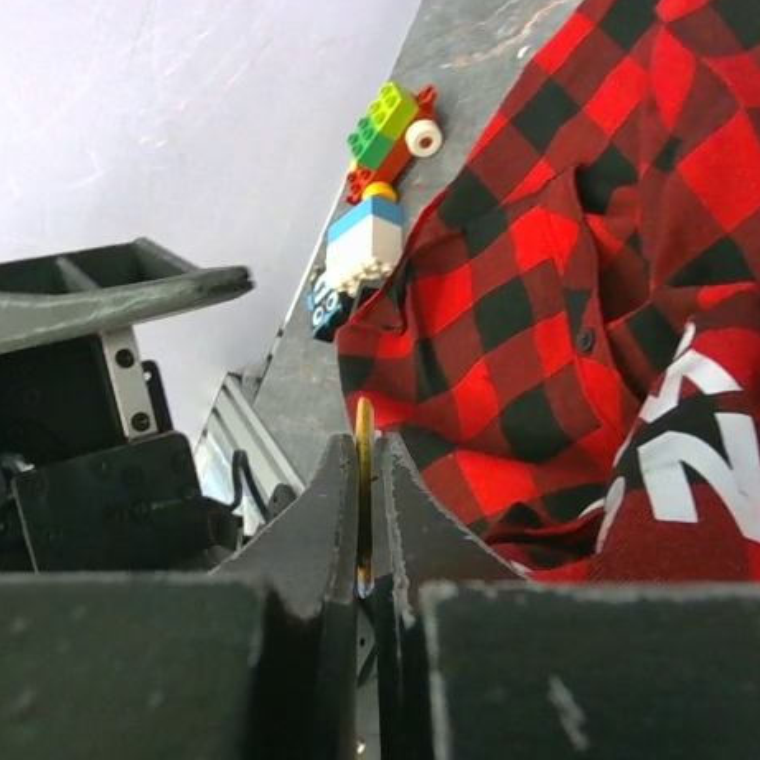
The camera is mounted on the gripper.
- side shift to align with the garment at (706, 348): right: 10.4 centimetres
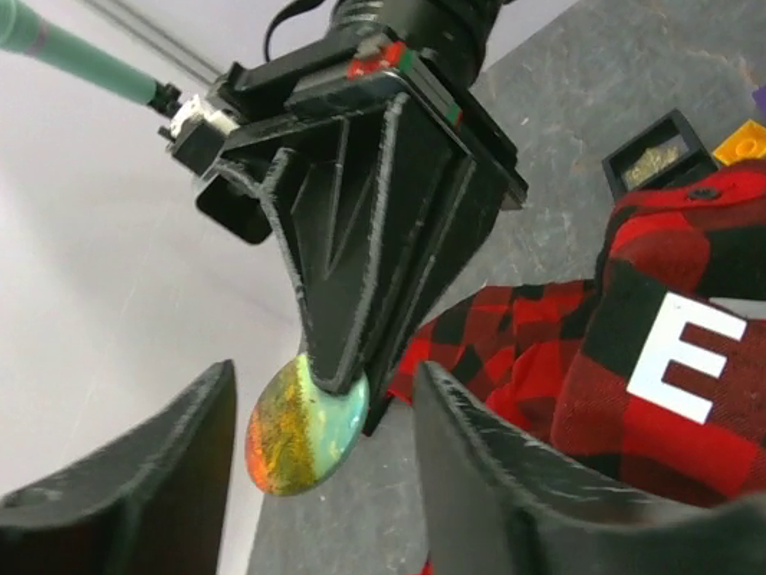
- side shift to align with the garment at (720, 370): right: 12.5 centimetres
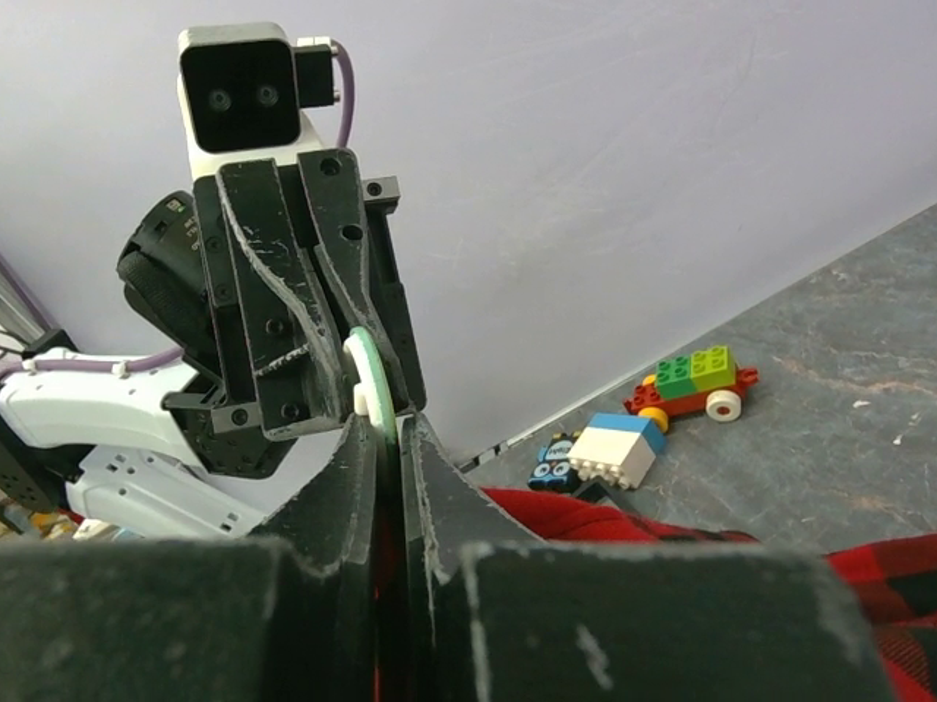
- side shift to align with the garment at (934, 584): right: 28.9 centimetres
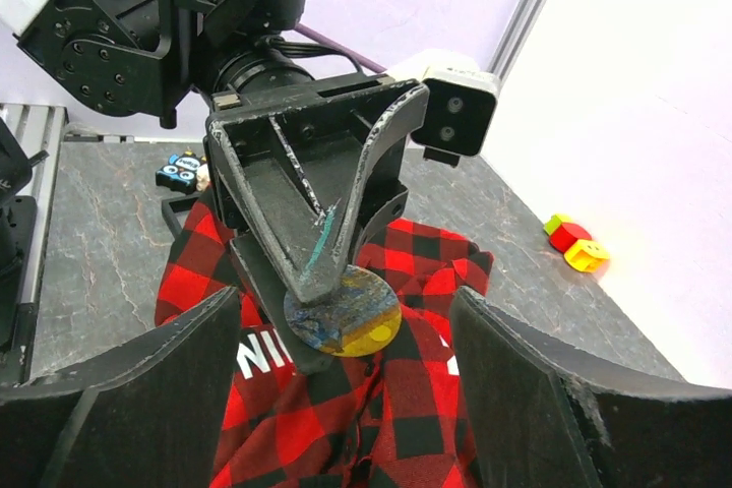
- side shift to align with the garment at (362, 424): right: 1.0 centimetres
